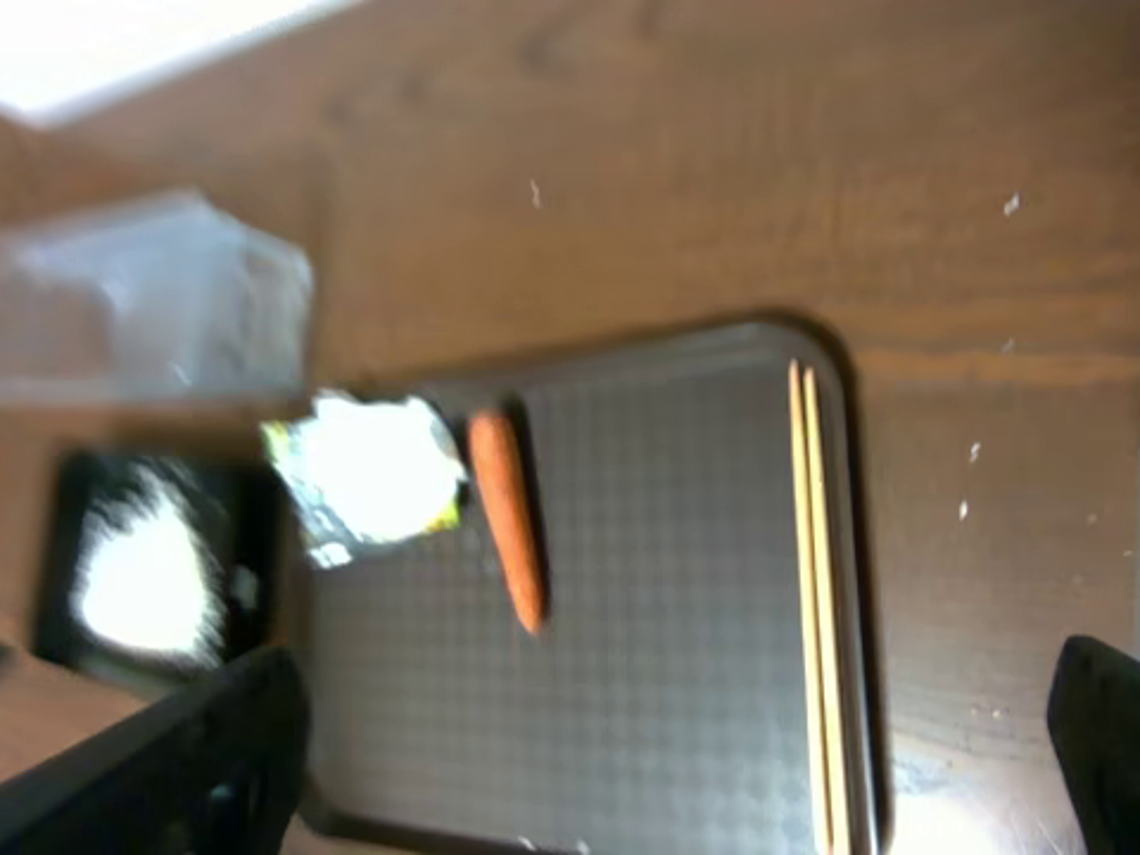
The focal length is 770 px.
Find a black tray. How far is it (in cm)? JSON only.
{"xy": [602, 737], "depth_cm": 43.6}
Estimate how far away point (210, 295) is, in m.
0.518
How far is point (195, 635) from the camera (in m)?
0.613
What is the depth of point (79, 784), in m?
0.061
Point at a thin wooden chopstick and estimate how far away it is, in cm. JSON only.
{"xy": [796, 390], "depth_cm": 40.4}
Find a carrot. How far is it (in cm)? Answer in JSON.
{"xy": [490, 431], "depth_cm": 46.5}
